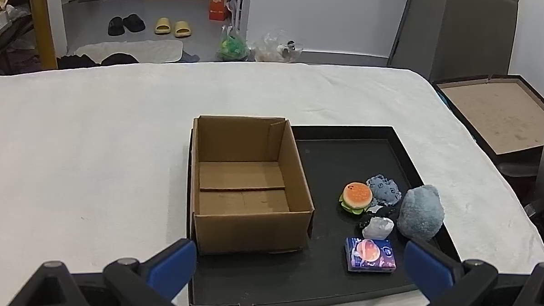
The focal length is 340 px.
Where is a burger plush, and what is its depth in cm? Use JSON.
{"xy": [355, 199], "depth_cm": 52.4}
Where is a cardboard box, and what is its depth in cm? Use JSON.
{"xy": [251, 202], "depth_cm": 51.2}
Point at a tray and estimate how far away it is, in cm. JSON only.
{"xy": [241, 284], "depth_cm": 41.8}
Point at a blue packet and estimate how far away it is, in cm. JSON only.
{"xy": [365, 255], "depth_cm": 45.8}
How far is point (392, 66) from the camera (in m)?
1.964
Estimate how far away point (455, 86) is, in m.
0.950
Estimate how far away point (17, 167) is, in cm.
47.7
